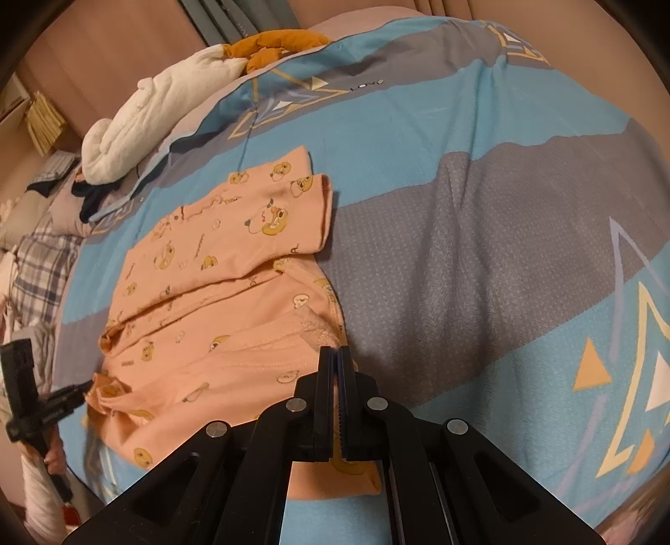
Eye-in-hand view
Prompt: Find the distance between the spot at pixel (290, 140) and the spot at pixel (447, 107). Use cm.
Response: about 21.5 cm

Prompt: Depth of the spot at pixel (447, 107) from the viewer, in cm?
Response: about 23.7 cm

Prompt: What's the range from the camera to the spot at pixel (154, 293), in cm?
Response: about 25.0 cm

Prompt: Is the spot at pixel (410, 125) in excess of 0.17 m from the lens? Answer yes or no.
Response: yes

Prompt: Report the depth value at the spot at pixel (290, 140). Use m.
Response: about 0.315 m

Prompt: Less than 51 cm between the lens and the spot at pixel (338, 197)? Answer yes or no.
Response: yes

